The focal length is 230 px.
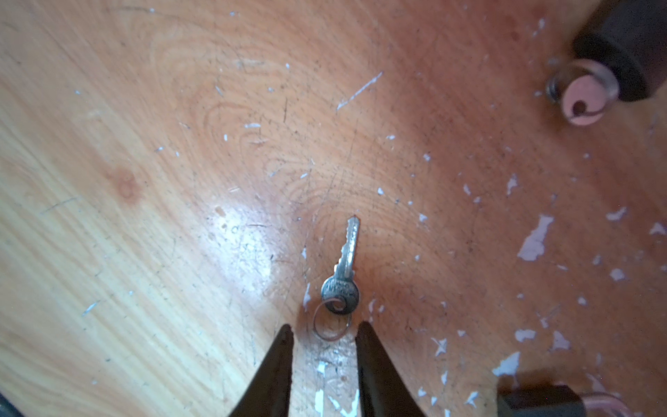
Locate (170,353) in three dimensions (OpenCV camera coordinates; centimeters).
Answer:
(-7.2, 6.6, 10.8)

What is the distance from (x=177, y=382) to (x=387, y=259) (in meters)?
0.112

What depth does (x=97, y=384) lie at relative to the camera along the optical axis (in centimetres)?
11.1

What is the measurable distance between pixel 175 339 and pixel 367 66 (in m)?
0.140

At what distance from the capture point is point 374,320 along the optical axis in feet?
0.339

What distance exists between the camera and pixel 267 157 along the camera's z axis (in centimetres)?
9.7

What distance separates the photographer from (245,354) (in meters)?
0.107

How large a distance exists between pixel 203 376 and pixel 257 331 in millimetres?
34

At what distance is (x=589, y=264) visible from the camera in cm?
9.8

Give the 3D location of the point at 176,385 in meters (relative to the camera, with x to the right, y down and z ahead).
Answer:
(-0.070, 0.081, 0.110)

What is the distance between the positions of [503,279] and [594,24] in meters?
0.093

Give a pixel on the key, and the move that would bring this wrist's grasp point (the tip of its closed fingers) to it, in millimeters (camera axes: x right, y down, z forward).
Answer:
(343, 275), offset (8, -20, 7)

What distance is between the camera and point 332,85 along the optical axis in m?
0.094

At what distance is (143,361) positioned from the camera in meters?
0.109

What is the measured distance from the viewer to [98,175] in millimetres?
100
